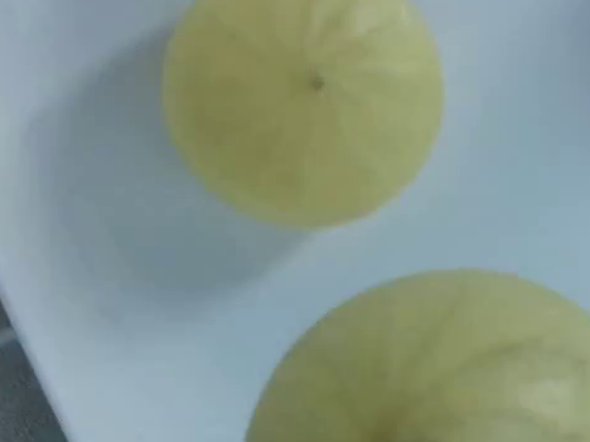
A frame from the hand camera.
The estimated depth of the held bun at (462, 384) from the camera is 11.6 cm.
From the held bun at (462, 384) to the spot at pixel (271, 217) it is 10.6 cm.
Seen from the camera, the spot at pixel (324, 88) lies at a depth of 20.9 cm.
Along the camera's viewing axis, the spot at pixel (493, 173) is 25.3 cm out.
